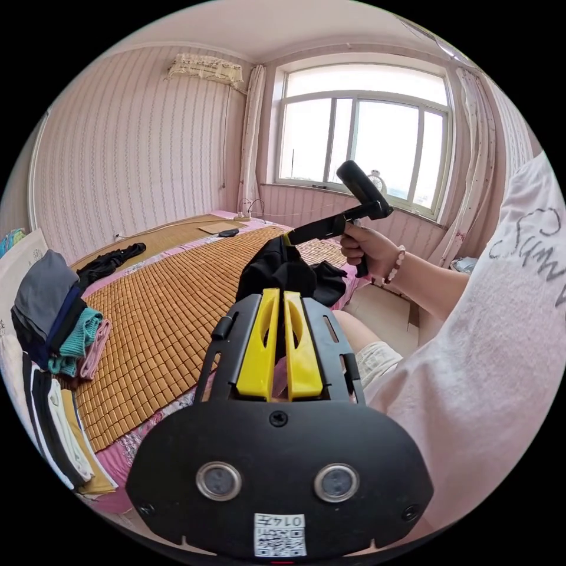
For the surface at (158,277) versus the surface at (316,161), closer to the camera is the surface at (158,277).
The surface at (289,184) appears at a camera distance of 2.12 m.
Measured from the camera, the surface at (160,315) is 0.55 m away.
